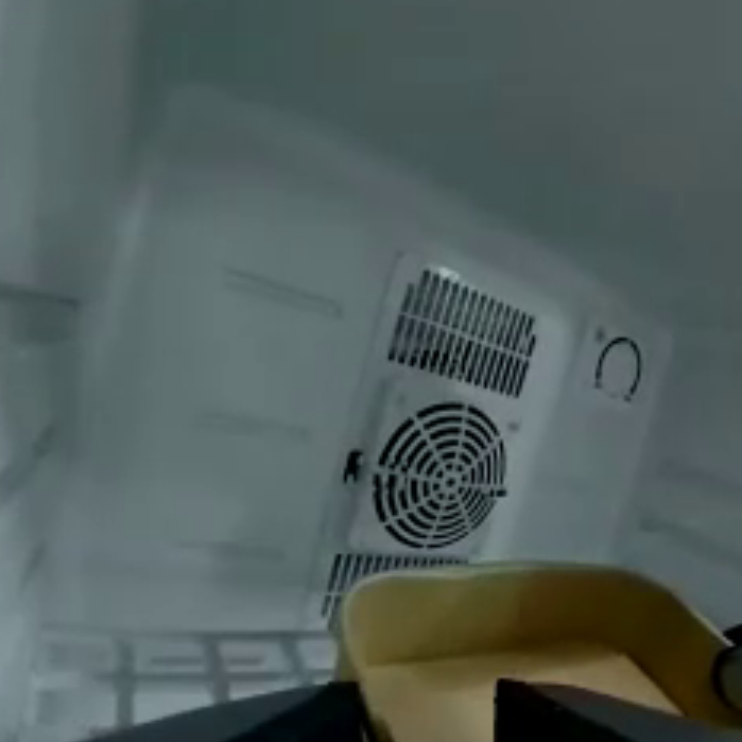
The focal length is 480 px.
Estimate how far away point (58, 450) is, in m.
0.15
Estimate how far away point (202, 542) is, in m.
0.21
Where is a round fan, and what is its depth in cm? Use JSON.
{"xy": [441, 466], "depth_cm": 24.5}
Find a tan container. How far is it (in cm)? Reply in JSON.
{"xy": [428, 644], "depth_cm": 14.9}
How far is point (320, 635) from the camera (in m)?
0.25
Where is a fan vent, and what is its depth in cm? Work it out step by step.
Position in the image: (463, 335)
Edges: (453, 377), (479, 291)
Size in pixels = √((479 - 453)² + (377 - 291)²) = 90 px
Physical size ≈ 4.7 cm
Distance from the camera = focal length · physical size / size in pixels = 480 · 4.7 / 90 = 25.1 cm
